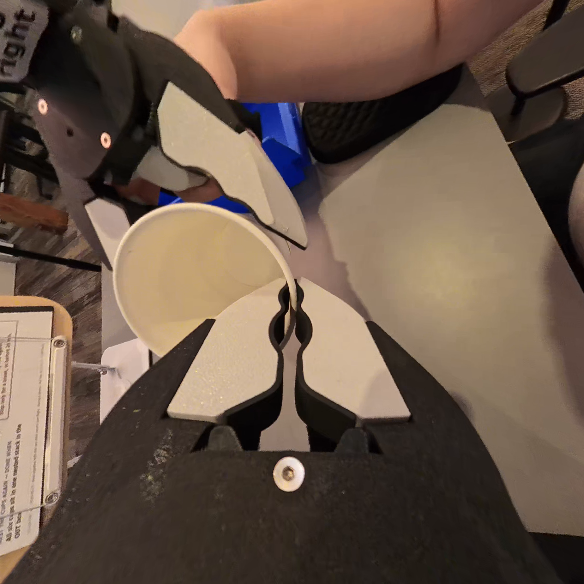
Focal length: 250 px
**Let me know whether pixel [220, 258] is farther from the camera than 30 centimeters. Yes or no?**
no

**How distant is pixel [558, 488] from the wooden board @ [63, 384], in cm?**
55.1 centimeters

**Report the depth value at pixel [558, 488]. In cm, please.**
20.2 centimeters

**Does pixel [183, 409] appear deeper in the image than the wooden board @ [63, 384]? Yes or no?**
no

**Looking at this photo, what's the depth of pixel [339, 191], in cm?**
33.7 centimeters

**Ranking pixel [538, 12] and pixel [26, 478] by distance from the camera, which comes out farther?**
pixel [538, 12]

